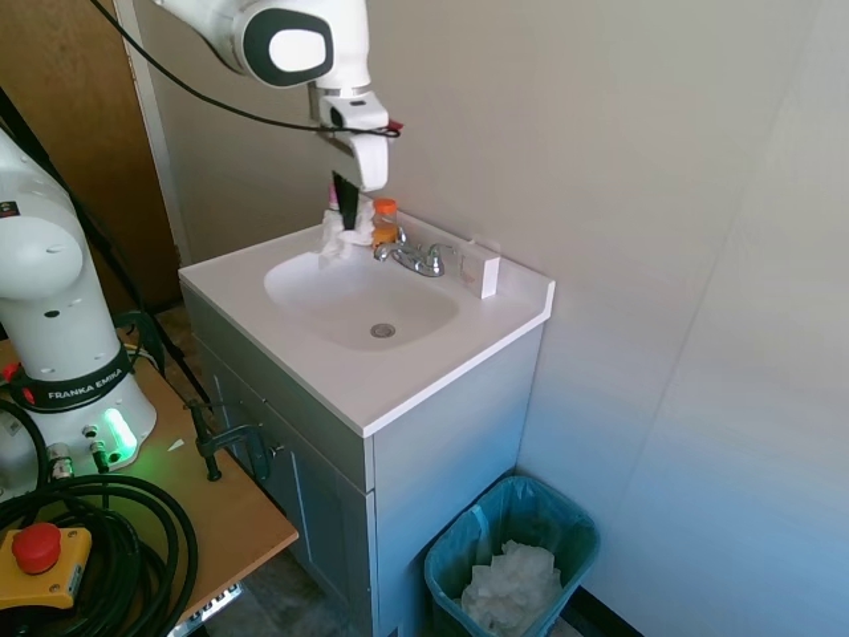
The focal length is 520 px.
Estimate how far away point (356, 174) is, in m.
0.72
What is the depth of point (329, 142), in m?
0.77
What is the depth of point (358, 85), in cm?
70.3
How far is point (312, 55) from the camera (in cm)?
63.2
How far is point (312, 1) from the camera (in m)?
0.62
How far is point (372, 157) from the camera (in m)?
0.70
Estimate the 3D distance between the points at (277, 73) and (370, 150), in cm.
14.4
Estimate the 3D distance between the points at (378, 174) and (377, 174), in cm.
0.2
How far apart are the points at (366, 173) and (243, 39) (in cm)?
21.0
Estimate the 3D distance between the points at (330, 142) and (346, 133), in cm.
8.4
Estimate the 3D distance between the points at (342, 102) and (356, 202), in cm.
16.4
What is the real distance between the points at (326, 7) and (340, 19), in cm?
2.0
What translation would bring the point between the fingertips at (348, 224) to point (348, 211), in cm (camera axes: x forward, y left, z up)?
-2.7, -0.4, 1.6
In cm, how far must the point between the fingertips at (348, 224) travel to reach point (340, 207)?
3.2
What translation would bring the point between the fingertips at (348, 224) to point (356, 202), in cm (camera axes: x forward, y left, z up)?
-3.0, -1.7, 3.0
